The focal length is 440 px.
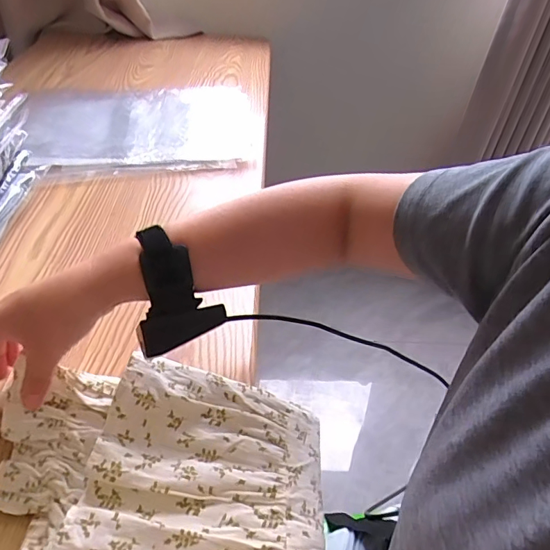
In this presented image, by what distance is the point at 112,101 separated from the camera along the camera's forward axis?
2.792 ft

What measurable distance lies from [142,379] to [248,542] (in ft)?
0.475

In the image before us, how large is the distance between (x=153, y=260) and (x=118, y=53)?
0.975 meters

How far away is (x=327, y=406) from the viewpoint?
1267 mm

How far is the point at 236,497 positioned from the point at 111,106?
75.4cm

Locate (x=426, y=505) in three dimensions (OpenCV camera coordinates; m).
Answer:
(0.080, 0.122, 0.235)

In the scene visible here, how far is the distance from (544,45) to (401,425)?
1.096m

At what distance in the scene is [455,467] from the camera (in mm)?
230

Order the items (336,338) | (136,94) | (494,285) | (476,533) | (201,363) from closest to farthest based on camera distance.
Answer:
(476,533) < (494,285) < (201,363) < (136,94) < (336,338)

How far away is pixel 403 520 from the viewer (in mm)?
249

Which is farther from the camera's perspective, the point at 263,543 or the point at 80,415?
the point at 80,415

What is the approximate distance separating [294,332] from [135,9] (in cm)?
97.7

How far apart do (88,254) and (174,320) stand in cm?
26.1

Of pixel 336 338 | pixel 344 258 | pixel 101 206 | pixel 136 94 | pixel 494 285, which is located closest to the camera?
pixel 494 285

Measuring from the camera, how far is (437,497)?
23.1 cm

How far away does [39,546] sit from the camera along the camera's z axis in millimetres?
314

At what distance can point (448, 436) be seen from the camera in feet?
0.797

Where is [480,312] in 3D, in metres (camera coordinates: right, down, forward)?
(0.132, 0.024, 0.284)

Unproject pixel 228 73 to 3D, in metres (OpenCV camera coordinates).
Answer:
(-0.107, -0.469, 1.027)

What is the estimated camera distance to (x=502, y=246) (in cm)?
25.5

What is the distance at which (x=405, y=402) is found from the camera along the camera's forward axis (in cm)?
124.5

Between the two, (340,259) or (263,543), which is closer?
(263,543)

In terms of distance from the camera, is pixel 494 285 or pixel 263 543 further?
pixel 263 543
